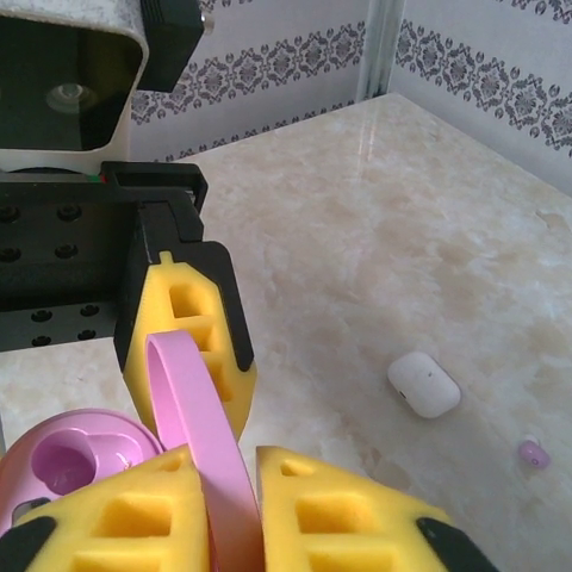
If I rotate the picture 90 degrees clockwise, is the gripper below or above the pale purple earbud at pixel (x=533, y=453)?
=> above
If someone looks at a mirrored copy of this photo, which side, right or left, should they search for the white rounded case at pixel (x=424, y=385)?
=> left
